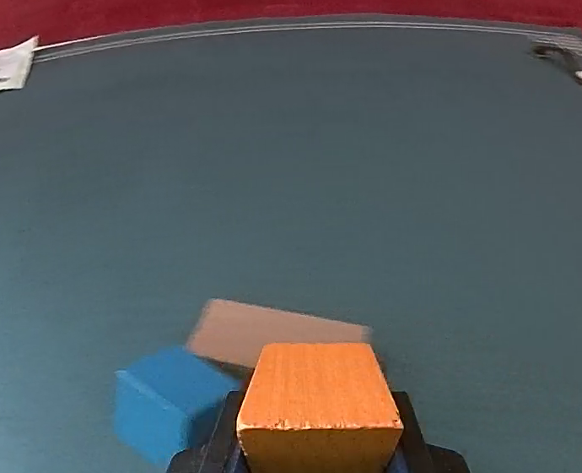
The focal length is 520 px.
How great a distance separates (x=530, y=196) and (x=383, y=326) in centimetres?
13.4

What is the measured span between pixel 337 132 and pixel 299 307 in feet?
0.482

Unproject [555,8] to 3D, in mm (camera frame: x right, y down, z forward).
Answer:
(322, -290, 545)

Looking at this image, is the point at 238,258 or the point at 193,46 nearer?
the point at 238,258

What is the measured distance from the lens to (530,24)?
54.7 cm

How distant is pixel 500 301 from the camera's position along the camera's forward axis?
20.8 centimetres

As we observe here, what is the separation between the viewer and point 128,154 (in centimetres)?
30.1

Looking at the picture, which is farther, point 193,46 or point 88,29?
point 88,29

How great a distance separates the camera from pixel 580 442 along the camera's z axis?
0.154 metres

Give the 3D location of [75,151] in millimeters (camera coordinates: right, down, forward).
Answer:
(-136, -54, 306)

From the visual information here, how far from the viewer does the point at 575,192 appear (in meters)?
0.274

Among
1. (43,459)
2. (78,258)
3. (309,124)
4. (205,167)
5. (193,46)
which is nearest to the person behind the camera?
(43,459)

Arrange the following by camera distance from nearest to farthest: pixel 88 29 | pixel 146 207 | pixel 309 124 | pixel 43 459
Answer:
pixel 43 459 < pixel 146 207 < pixel 309 124 < pixel 88 29

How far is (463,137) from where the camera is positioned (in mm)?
318

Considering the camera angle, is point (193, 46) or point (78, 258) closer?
point (78, 258)

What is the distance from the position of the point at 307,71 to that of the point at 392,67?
0.235 feet

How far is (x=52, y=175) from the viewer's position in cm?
28.5

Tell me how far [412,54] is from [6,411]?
408 mm

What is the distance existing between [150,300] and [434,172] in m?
0.170

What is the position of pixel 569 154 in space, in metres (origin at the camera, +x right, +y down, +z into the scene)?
(0.184, -0.057, 0.309)

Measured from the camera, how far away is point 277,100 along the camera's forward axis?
0.353 metres

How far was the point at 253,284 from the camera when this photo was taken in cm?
21.7

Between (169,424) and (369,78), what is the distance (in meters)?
0.313
